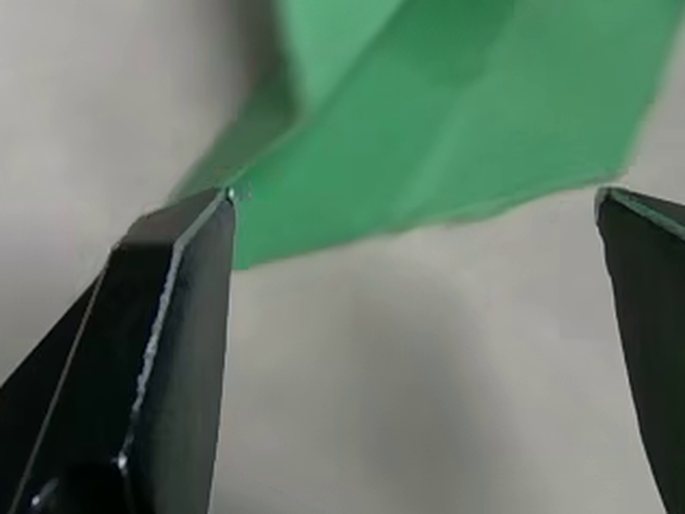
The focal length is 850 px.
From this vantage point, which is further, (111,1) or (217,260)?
(111,1)

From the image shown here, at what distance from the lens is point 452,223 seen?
157 millimetres

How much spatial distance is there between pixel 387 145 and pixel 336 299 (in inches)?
1.39

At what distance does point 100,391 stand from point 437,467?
7.2 centimetres

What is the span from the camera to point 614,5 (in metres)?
0.188

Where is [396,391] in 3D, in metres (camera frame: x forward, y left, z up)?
(0.135, -0.008, -0.021)

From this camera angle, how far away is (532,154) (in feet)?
0.547

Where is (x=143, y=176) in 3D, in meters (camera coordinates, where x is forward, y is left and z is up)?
(0.157, 0.037, 0.015)

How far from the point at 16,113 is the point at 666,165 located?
0.420ft

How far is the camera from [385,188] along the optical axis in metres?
0.159

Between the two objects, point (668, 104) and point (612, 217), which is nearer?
point (612, 217)

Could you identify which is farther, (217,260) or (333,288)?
(333,288)

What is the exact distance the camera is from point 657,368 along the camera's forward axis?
0.085 metres

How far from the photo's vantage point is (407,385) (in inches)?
5.34

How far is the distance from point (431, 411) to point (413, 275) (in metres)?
0.027

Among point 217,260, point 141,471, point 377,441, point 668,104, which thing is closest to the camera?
point 141,471

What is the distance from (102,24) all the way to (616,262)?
12.2 cm

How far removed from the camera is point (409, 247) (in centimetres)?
15.3

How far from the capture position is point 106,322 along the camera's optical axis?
0.068m

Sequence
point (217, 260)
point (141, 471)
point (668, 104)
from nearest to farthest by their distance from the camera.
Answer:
point (141, 471) < point (217, 260) < point (668, 104)

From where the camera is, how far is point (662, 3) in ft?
0.622

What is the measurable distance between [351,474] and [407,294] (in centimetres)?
3.4

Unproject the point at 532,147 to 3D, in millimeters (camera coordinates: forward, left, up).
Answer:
(168, -38, 22)
